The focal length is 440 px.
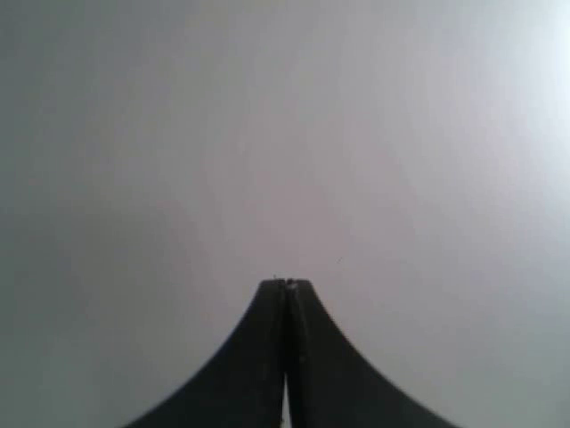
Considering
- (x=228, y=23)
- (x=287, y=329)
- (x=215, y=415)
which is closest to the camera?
(x=215, y=415)

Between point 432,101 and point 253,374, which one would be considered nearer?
point 253,374

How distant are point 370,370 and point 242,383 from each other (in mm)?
22

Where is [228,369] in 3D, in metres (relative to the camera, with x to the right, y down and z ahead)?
(-0.009, 0.029, 0.074)

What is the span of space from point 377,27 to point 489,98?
10.4cm

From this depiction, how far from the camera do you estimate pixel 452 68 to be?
1.140ft

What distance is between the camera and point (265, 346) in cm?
8.2

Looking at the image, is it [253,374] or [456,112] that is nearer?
[253,374]

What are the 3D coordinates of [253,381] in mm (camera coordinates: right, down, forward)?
(-5, 30, 70)

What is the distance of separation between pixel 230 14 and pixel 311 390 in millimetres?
306

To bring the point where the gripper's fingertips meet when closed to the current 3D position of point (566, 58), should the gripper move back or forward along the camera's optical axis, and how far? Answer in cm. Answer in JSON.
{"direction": "forward", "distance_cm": 24.3}

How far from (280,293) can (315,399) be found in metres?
0.04

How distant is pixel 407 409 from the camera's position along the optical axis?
0.205ft

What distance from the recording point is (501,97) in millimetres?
349

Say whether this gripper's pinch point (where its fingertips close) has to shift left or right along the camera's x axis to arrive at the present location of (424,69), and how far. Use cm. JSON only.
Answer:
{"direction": "right", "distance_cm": 10.8}

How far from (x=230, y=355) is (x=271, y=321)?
15mm

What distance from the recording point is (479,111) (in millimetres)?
344

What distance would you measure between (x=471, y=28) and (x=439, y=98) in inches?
2.73

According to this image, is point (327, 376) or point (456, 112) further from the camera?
point (456, 112)

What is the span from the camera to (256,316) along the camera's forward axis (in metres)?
0.09

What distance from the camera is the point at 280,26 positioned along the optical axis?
0.33m

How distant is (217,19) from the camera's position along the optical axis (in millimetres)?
322

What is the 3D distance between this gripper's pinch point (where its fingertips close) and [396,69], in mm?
268

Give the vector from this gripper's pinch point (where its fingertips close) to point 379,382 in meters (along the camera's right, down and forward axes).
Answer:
(0.014, -0.002, -0.049)

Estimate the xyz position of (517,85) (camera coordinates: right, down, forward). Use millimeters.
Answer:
(187, -87, 353)

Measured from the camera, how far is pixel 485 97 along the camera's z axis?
347 millimetres

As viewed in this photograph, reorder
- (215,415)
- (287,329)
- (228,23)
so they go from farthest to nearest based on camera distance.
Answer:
(228,23), (287,329), (215,415)
